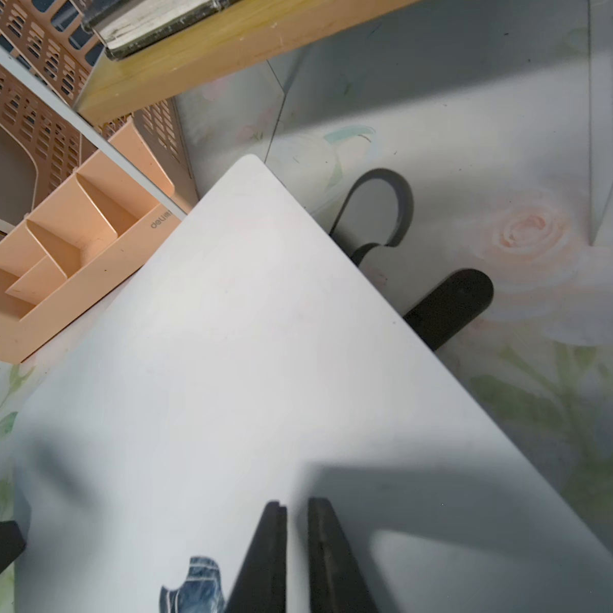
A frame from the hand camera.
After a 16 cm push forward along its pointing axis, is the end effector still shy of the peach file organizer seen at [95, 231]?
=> Yes.
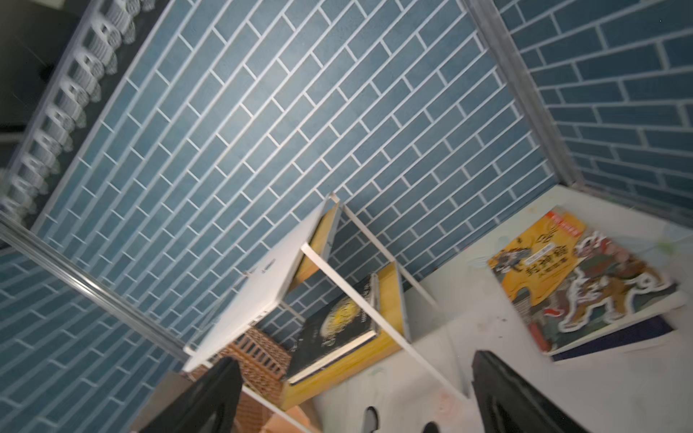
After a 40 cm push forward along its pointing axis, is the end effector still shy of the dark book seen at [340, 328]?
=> No.
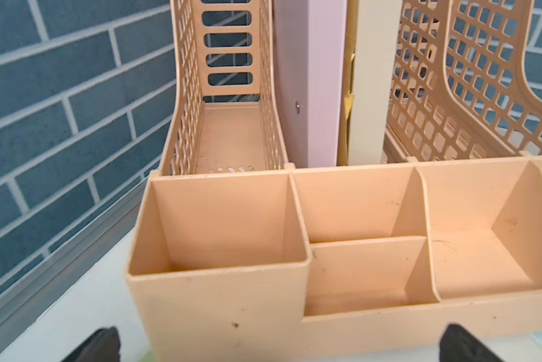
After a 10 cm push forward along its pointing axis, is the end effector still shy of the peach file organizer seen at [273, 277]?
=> No.
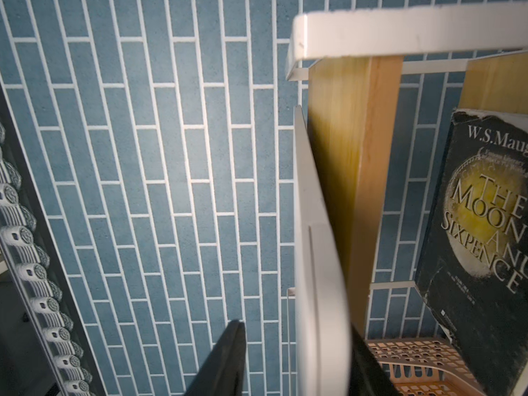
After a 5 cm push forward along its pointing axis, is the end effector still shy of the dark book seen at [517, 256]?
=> Yes.
